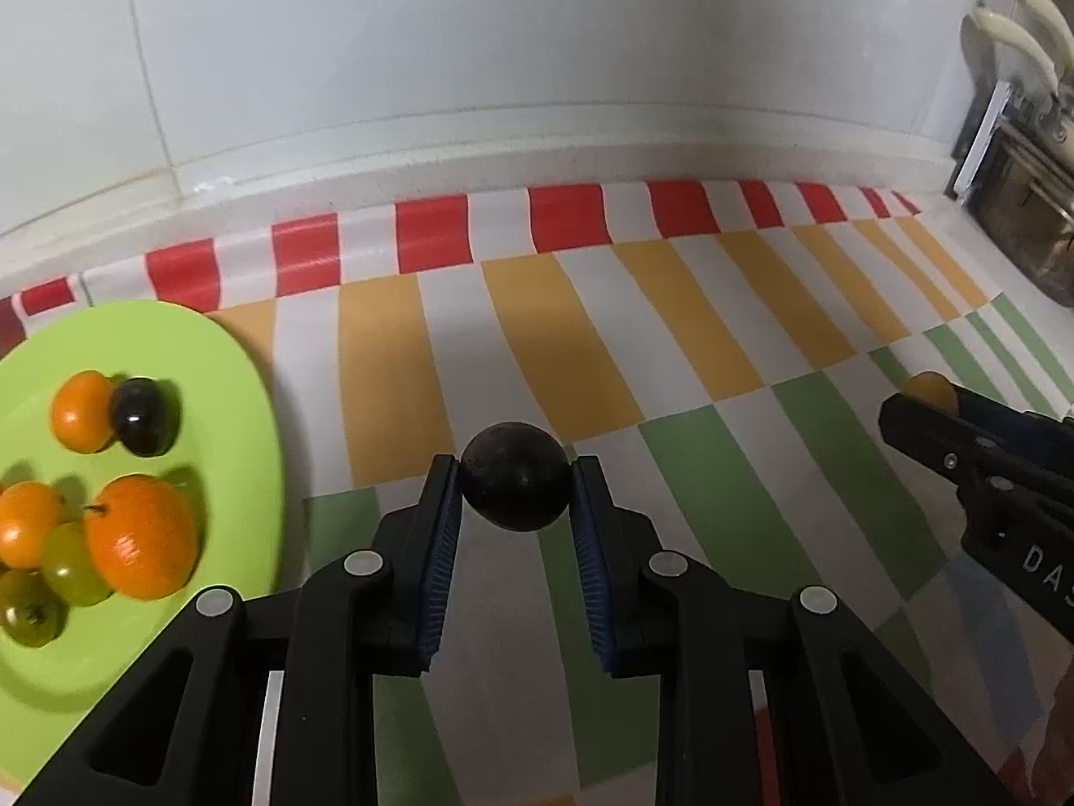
Width-wise, the dark plum comes in at 2.8 centimeters.
From the lens, the green plate is about 16.1 centimeters away.
